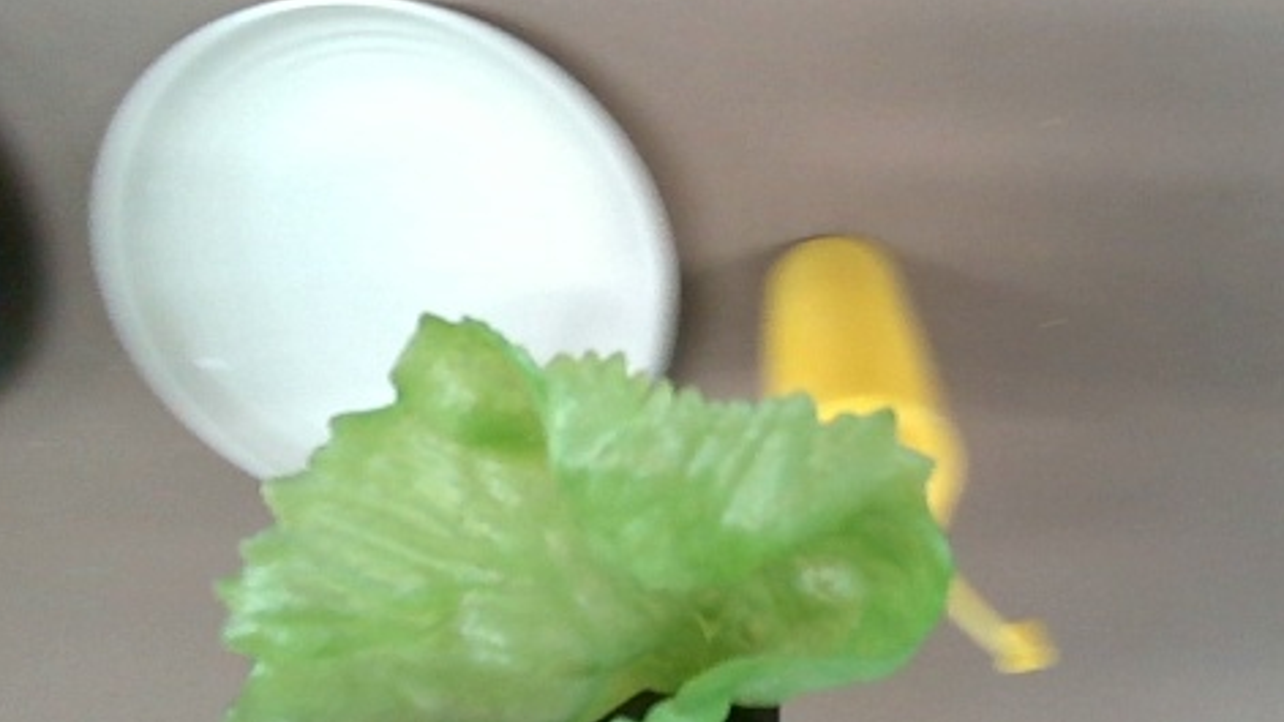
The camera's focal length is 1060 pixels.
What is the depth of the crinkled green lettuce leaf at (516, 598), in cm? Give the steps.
Physical size ≈ 8.8 cm
Endpoints: (255, 539), (866, 678)
Size in the image = √((866 - 255)² + (678 - 539)²) = 627 px
Distance from the camera = focal length · physical size / size in the image = 1060 · 8.8 / 627 = 14.9 cm
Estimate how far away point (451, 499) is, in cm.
14.7
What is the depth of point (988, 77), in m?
0.36
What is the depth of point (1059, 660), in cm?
47.7
